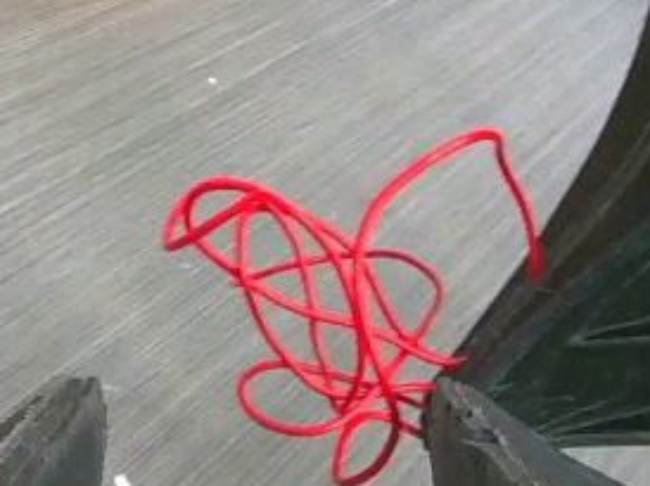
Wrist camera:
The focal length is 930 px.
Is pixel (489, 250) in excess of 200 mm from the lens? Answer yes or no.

Yes

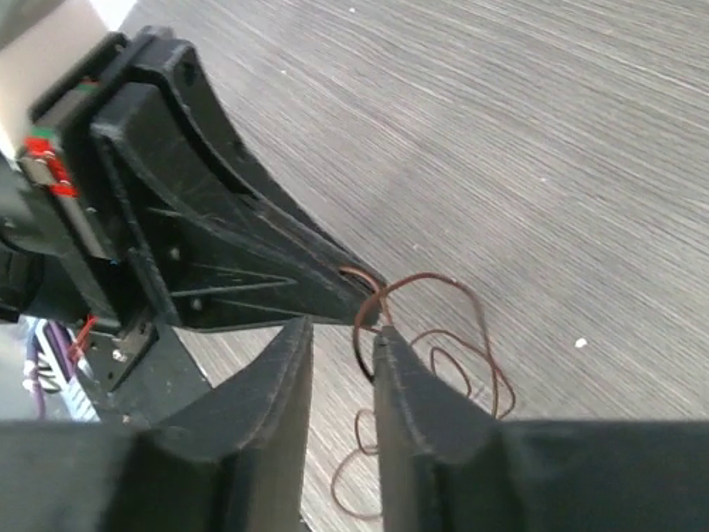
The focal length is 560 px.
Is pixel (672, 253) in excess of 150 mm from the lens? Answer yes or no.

Yes

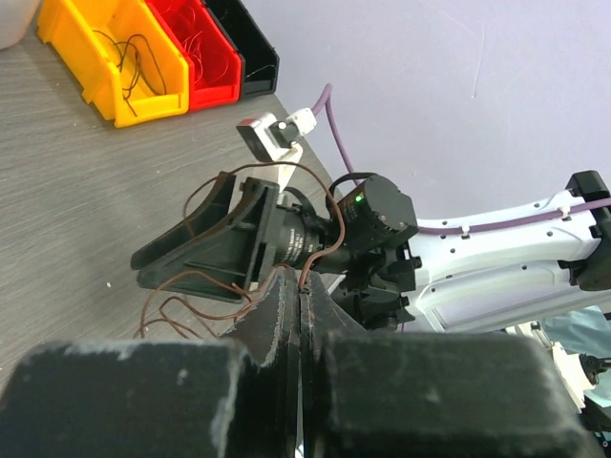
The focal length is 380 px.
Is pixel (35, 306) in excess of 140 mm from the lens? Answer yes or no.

Yes

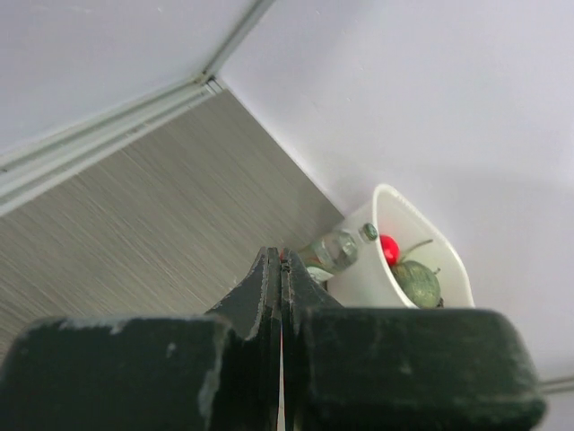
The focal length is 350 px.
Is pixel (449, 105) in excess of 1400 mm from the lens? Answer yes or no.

No

